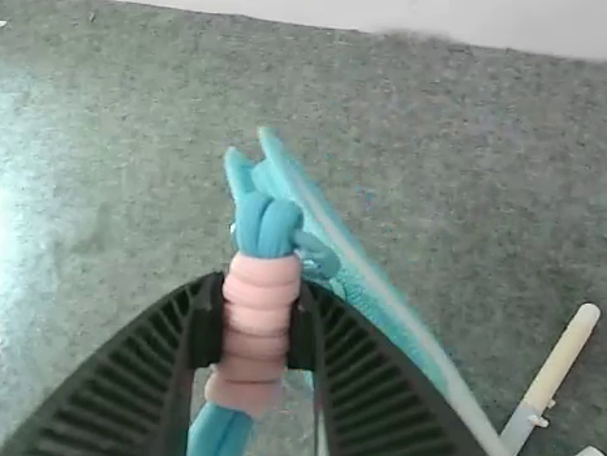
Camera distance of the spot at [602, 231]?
380 millimetres
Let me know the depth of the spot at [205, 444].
123 millimetres
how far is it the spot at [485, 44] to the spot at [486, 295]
215 millimetres
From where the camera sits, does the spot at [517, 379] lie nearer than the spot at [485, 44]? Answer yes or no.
yes
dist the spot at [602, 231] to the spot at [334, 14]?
278 millimetres
